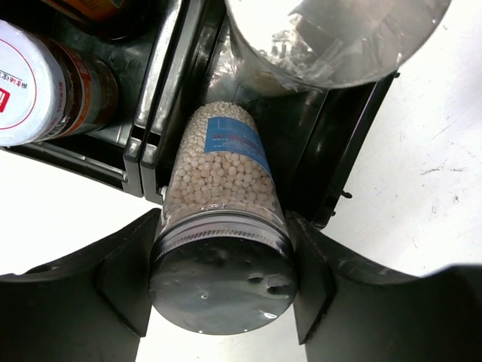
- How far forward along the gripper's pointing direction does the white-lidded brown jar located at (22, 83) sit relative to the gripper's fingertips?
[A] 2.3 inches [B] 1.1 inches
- A
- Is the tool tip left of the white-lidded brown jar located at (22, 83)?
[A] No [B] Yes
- A
